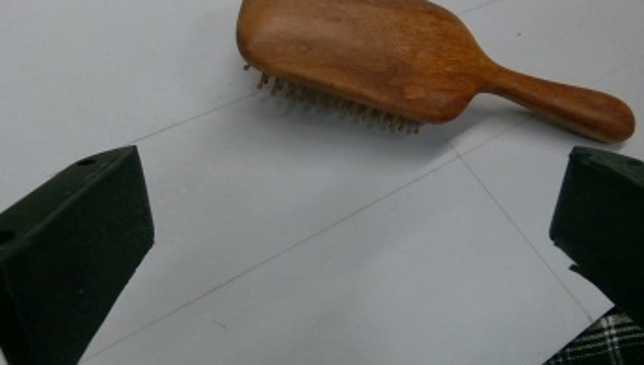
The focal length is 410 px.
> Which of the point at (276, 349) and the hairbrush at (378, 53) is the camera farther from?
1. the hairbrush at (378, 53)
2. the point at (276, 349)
1
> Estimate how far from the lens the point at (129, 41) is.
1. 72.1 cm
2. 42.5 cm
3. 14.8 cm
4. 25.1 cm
4
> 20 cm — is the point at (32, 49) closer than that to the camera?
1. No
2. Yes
1
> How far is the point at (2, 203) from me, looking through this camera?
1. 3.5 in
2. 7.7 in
2
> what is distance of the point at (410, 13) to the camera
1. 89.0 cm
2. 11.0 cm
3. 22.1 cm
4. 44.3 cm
3
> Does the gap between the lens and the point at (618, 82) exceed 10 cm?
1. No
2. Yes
2
